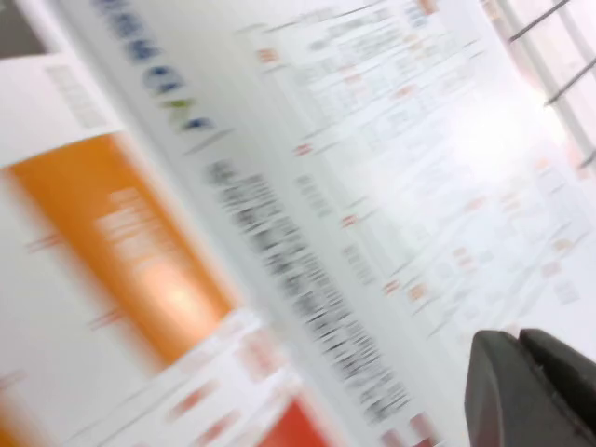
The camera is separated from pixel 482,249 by 27.6 cm.
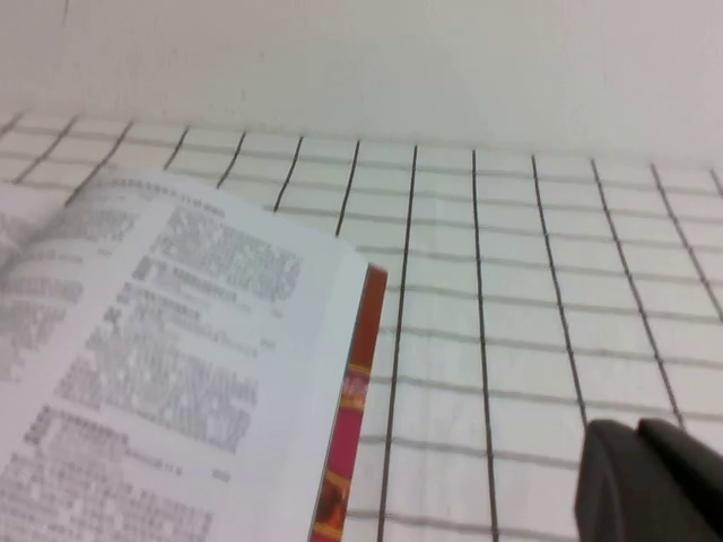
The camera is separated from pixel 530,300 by 42.4 cm.
